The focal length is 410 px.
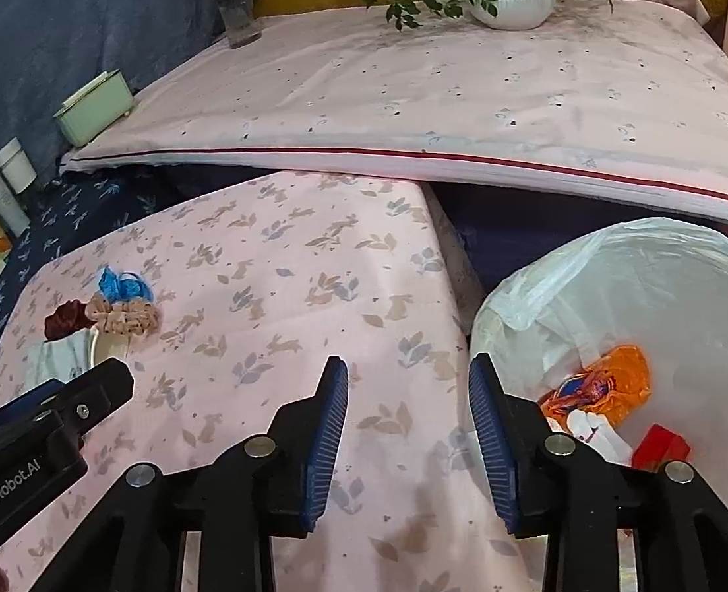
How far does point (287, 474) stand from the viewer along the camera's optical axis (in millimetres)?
81

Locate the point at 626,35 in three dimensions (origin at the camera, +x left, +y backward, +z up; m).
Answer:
(-0.430, -0.476, 0.433)

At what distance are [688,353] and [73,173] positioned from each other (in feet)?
4.11

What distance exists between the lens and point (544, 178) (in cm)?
32.1

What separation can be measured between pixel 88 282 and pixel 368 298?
0.39 metres

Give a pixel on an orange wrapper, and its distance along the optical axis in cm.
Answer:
[610, 386], 37.1 cm

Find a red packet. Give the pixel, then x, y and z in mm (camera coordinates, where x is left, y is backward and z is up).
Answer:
(661, 445), at (-286, -304, -155)

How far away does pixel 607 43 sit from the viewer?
463mm

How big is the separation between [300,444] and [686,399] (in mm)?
396

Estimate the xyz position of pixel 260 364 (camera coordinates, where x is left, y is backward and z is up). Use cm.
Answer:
(7.9, -29.9, -5.2)

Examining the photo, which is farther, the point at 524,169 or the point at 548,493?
the point at 524,169

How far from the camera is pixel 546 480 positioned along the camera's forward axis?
7.3 cm

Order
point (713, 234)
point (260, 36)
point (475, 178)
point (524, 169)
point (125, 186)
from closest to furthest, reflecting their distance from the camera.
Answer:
1. point (713, 234)
2. point (524, 169)
3. point (475, 178)
4. point (125, 186)
5. point (260, 36)

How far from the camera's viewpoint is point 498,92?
0.41m

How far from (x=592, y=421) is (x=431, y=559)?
27.5cm

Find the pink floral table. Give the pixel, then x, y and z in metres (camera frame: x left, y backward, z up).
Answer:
[287,286], at (0.066, -0.345, 0.007)

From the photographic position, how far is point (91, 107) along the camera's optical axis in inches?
28.31

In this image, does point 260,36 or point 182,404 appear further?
point 260,36

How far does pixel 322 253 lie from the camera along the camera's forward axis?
1.174 feet

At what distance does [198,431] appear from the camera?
27.5cm
